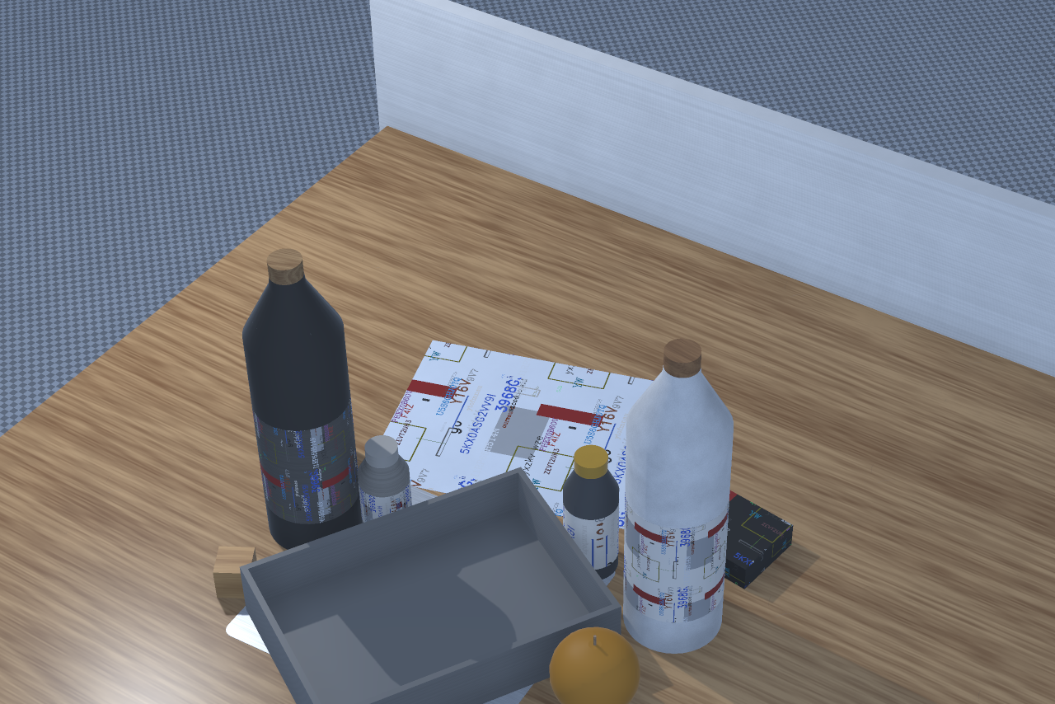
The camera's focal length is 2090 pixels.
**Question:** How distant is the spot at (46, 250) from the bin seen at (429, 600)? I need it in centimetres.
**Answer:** 161

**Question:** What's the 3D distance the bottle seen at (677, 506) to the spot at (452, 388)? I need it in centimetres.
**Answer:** 44

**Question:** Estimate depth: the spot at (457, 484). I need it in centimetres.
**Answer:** 200

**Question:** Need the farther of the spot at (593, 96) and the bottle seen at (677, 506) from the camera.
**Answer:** spot at (593, 96)

